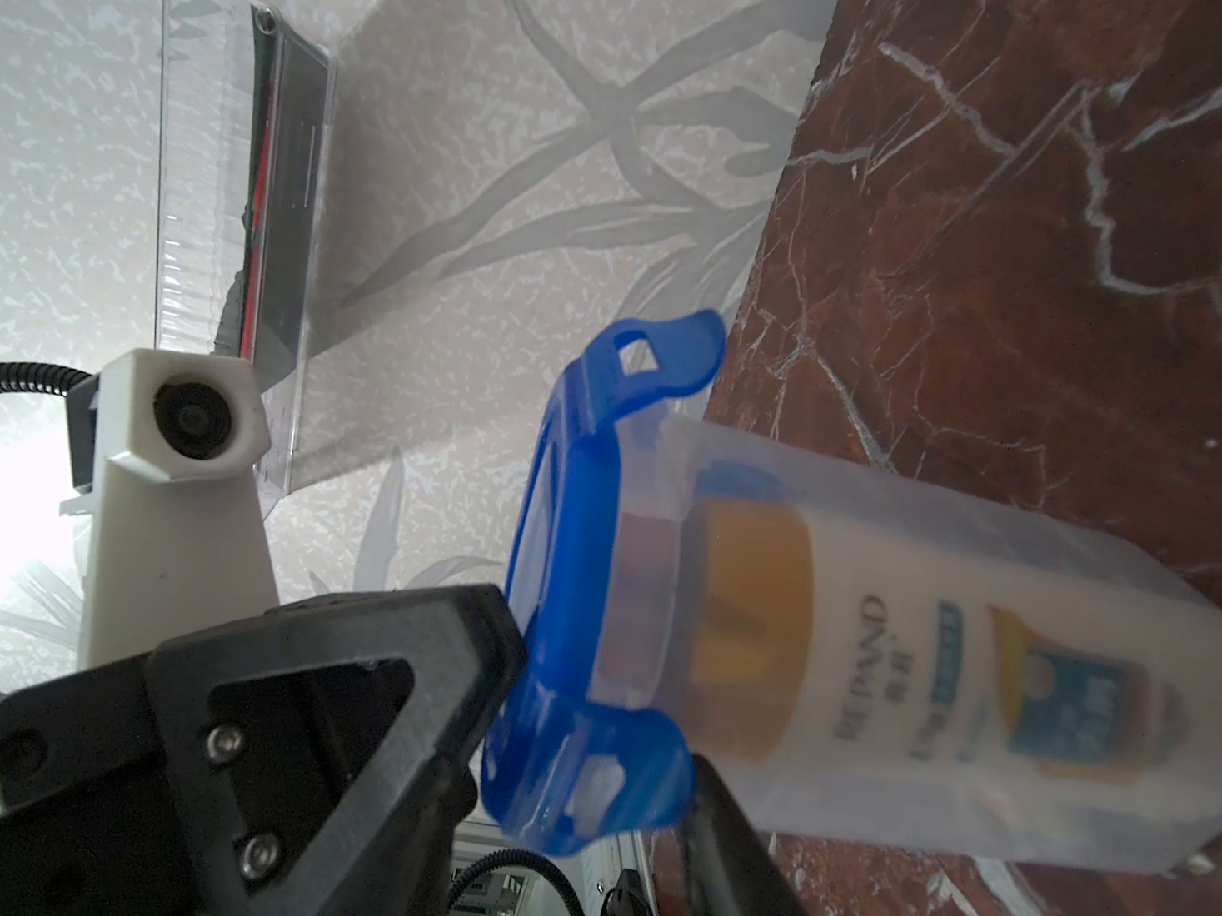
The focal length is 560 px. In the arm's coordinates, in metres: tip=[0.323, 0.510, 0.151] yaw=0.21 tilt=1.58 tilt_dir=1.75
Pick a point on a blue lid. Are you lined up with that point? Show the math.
Blue lid: pixel (582, 767)
Spot straight below the gripper: (564, 776)
Error right in the image: about 0.010 m
Error up in the image: about -0.006 m
Image right, in the arm's axes = (cos(yaw), sin(yaw)) = (cos(0.21), sin(0.21)) = (0.978, 0.208)
Image up, in the arm's axes = (-sin(yaw), cos(yaw)) = (-0.208, 0.978)
Move = error right * image right + error up * image up = 0.010 * (0.978, 0.208) + (-0.006) * (-0.208, 0.978) = (0.011, -0.004) m
Goal = tip + move = (0.323, 0.510) + (0.011, -0.004) = (0.334, 0.506) m
Length of the move = sqrt(0.011^2 + (-0.004)^2) = 0.012 m
Lined up (within 0.02 m)? 0.012 < 0.02, so yes
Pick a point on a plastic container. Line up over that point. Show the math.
Plastic container: pixel (932, 666)
Spot straight below the gripper: (564, 776)
Error right in the image: about 0.030 m
Error up in the image: about 0.008 m
Image right, in the arm's axes = (cos(yaw), sin(yaw)) = (cos(0.21), sin(0.21)) = (0.978, 0.208)
Image up, in the arm's axes = (-sin(yaw), cos(yaw)) = (-0.208, 0.978)
Move = error right * image right + error up * image up = 0.030 * (0.978, 0.208) + 0.008 * (-0.208, 0.978) = (0.028, 0.014) m
Goal = tip + move = (0.323, 0.510) + (0.028, 0.014) = (0.351, 0.524) m
Length of the move = sqrt(0.028^2 + 0.014^2) = 0.031 m
Lined up before moving (within 0.02 m)? 0.031 >= 0.02, so no
